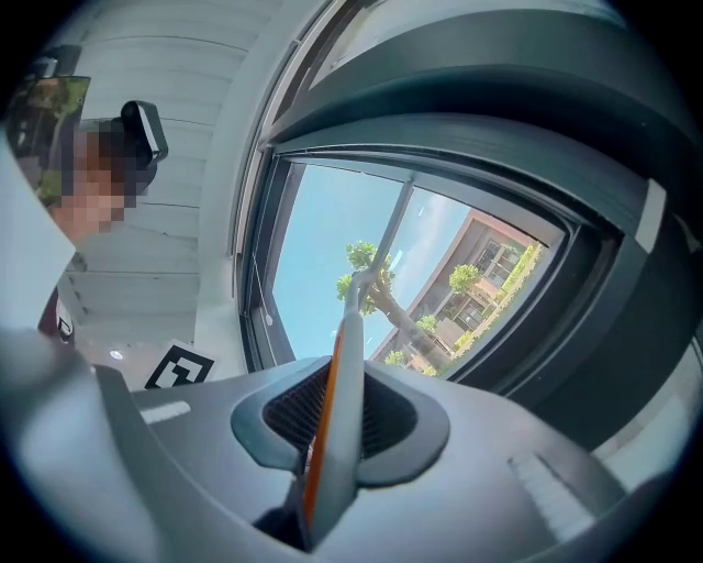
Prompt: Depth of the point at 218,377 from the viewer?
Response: roughly 54.7 cm

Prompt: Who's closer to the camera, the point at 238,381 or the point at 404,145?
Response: the point at 238,381

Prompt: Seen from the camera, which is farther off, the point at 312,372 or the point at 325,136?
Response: the point at 325,136

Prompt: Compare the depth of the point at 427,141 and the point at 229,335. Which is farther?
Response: the point at 229,335

